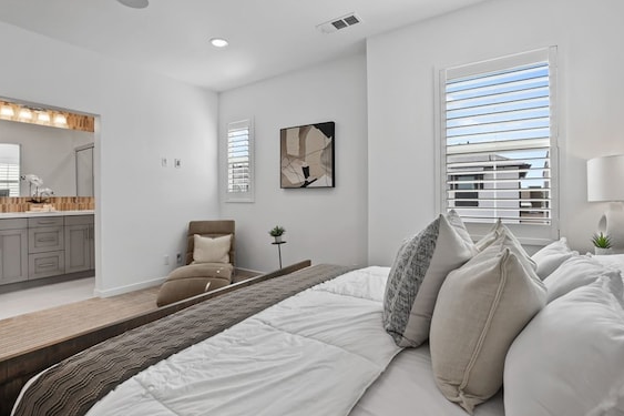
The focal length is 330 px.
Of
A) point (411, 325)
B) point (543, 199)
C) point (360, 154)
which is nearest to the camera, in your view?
point (411, 325)

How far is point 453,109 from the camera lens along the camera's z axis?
295 centimetres

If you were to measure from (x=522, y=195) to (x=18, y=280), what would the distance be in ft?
18.7

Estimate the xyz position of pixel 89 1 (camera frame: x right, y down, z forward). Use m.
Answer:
(-1.88, -1.74, 2.68)

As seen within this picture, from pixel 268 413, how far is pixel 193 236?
13.1 ft

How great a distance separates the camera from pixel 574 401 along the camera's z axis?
654 millimetres

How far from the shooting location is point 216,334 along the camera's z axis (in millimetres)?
1249

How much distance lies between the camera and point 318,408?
2.72 feet

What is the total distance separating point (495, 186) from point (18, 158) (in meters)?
6.24

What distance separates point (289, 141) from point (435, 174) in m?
2.00

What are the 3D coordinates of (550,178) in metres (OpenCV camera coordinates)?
(1.80, -0.23, 2.57)

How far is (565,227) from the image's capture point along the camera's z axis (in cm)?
253

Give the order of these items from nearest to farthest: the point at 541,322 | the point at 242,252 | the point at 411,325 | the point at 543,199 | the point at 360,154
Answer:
the point at 541,322
the point at 411,325
the point at 543,199
the point at 360,154
the point at 242,252

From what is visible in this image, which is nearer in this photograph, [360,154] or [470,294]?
[470,294]

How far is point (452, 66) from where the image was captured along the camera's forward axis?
9.63 feet

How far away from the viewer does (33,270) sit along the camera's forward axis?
4.29 meters

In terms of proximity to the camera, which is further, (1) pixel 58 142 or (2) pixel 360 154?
(1) pixel 58 142

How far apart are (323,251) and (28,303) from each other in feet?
11.0

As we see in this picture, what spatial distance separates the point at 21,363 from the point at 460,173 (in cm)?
302

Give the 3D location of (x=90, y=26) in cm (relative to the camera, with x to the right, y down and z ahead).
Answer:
(-213, -175, 306)

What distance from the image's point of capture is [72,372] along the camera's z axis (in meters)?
0.97

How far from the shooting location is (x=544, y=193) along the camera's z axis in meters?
2.60

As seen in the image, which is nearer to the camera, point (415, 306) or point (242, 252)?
point (415, 306)
